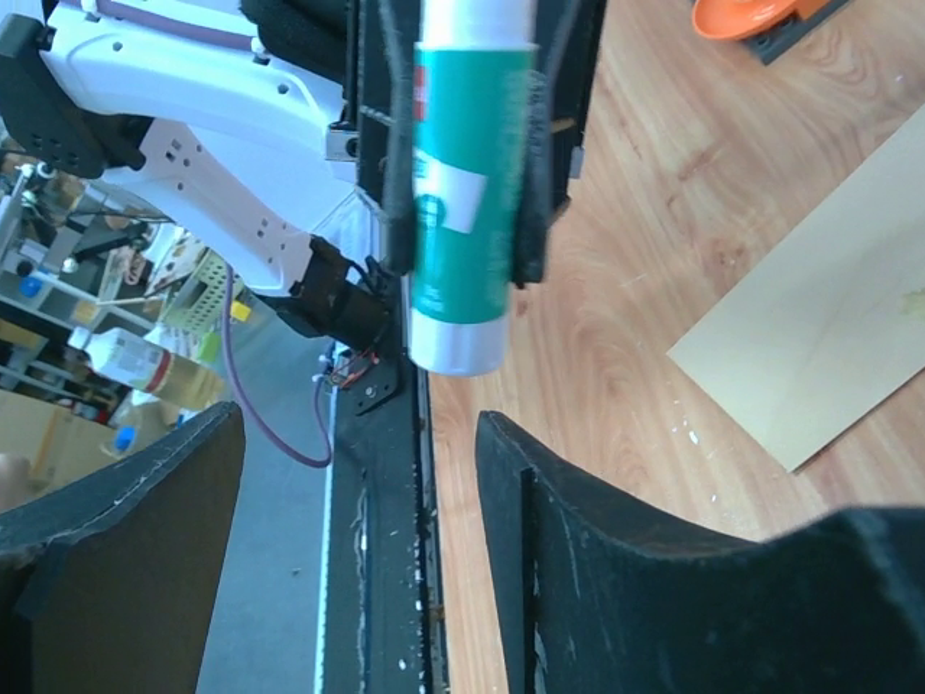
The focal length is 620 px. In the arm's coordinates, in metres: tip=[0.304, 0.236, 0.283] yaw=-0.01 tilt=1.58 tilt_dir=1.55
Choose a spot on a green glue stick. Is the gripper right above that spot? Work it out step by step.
Green glue stick: pixel (476, 49)
Where the gripper would land: (782, 633)
Gap right in the image ~ 0.074 m (as if seen from straight overhead; perspective puts the point's pixel left of the landing spot)
Gap up in the image ~ 0.013 m
Image right, in the arm's axes = (cos(yaw), sin(yaw)) = (cos(-0.01), sin(-0.01)) = (1.000, -0.010)
Image up, in the arm's axes = (-sin(yaw), cos(yaw)) = (0.010, 1.000)
Move = gap right * image right + gap up * image up = 0.074 * (1.000, -0.010) + 0.013 * (0.010, 1.000) = (0.074, 0.012) m
Goal = tip + move = (0.304, 0.236) + (0.074, 0.012) = (0.378, 0.248) m
Length of the move = sqrt(0.074**2 + 0.012**2) = 0.075 m
Lined up (within 0.02 m)? 0.075 >= 0.02, so no
